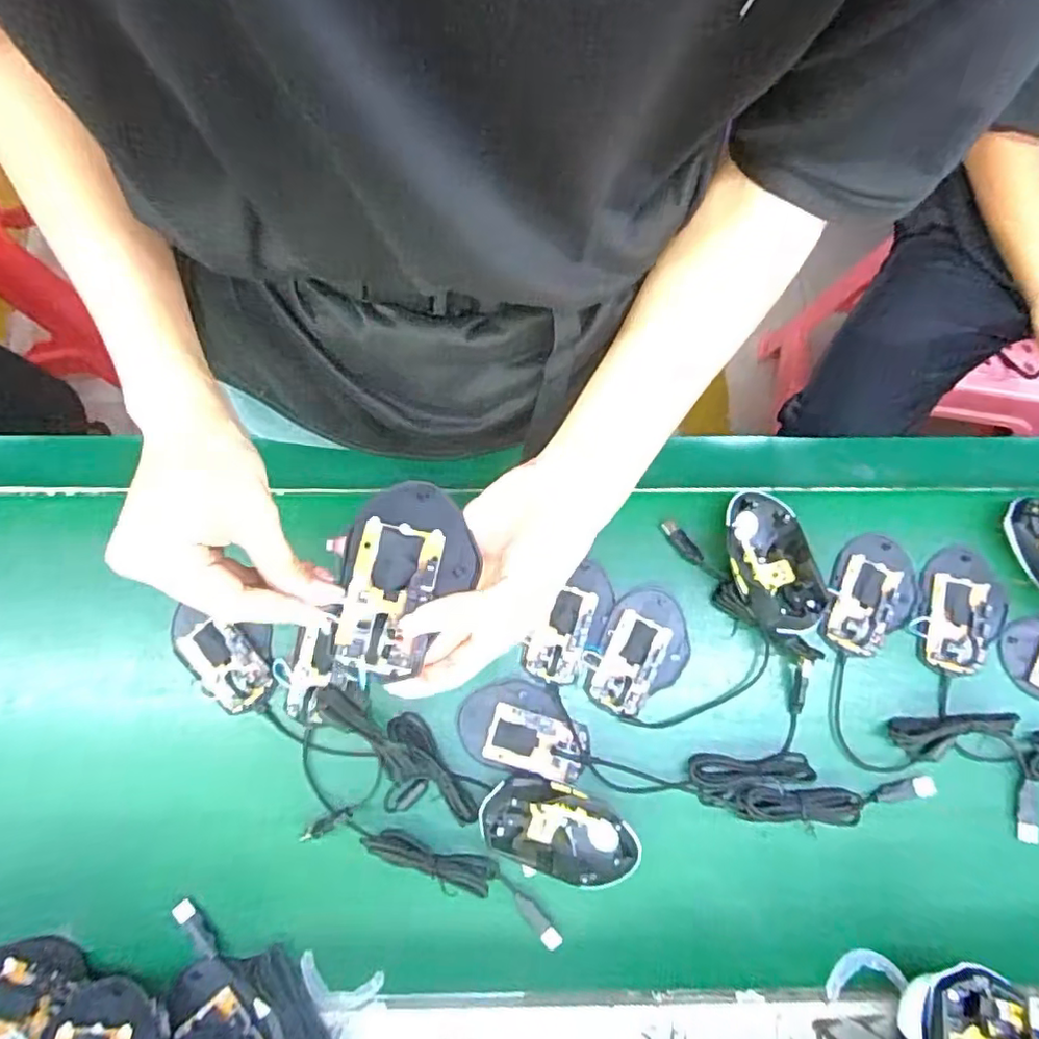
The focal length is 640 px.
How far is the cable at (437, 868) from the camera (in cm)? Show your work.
Opposite edges: (311, 823), (563, 937)
True size ≈ 21.5 cm
Size in pixels = √((563 - 311)² + (937 - 823)²) = 277 px
Distance from the camera = focal length · true size / size in pixels = 640 · 21.5 / 277 = 49.7 cm
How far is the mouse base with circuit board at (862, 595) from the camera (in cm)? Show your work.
Opposite edges: (868, 533), (868, 657)
True size ≈ 10.7 cm
Size in pixels = 657 - 533 = 124 px
Distance from the camera = focal length · true size / size in pixels = 640 · 10.7 / 124 = 55.2 cm
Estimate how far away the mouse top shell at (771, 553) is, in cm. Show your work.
Opposite edges: (741, 491), (799, 632)
True size ≈ 13.1 cm
Size in pixels = √((799 - 741)² + (632 - 491)²) = 152 px
Distance from the camera = focal length · true size / size in pixels = 640 · 13.1 / 152 = 55.2 cm
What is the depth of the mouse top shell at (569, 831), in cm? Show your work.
Opposite edges: (480, 805), (640, 862)
True size ≈ 13.1 cm
Size in pixels = √((640 - 480)² + (862 - 805)²) = 170 px
Distance from the camera = focal length · true size / size in pixels = 640 · 13.1 / 170 = 49.3 cm
